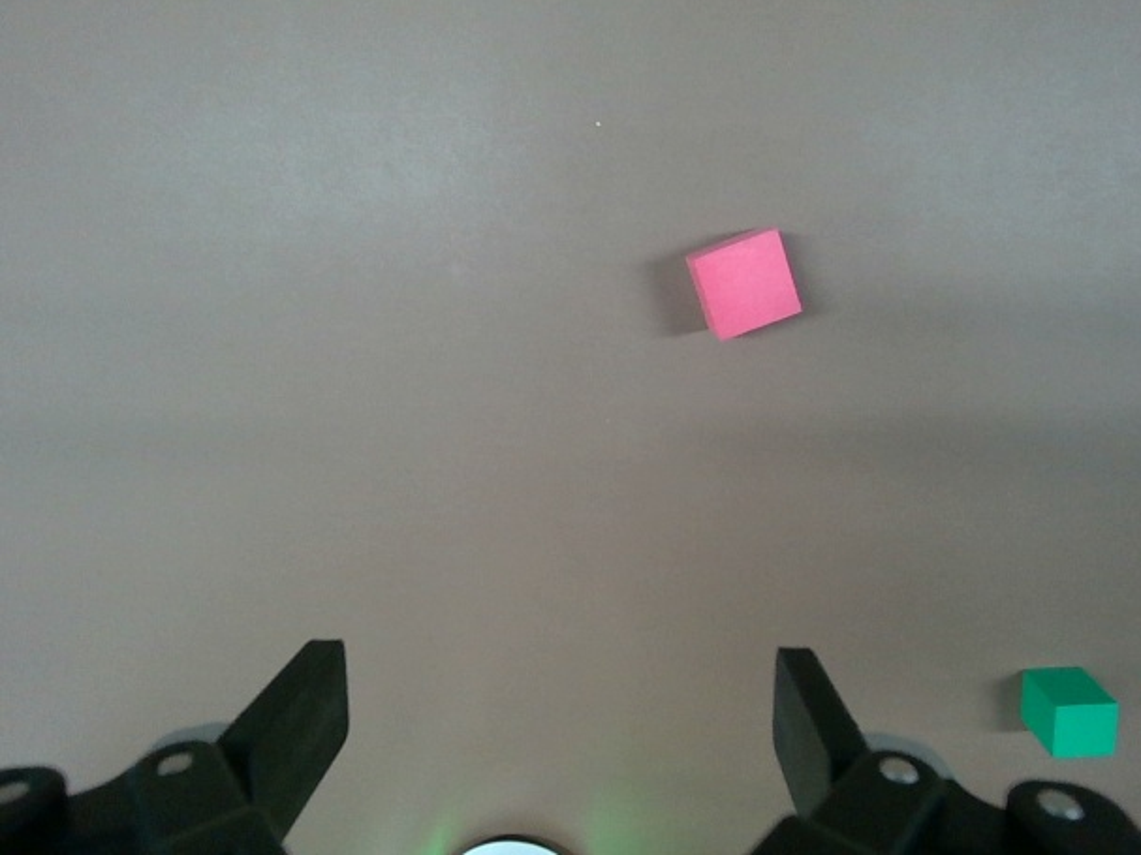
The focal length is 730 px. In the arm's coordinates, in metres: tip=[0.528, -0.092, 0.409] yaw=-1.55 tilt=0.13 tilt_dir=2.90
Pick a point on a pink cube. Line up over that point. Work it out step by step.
Pink cube: pixel (741, 273)
Where the gripper would land: (611, 379)
Error right in the picture ≈ 0.091 m
Error up in the picture ≈ 0.082 m
Picture right, in the arm's axes = (cos(yaw), sin(yaw)) = (cos(-1.55), sin(-1.55)) = (0.021, -1.000)
Picture up, in the arm's axes = (-sin(yaw), cos(yaw)) = (1.000, 0.021)
Move = error right * picture right + error up * picture up = 0.091 * (0.021, -1.000) + 0.082 * (1.000, 0.021) = (0.084, -0.089) m
Goal = tip + move = (0.528, -0.092) + (0.084, -0.089) = (0.612, -0.181) m
Distance to move = sqrt(0.084^2 + (-0.089)^2) = 0.122 m
Lined up before moving (within 0.02 m)? 0.122 >= 0.02, so no
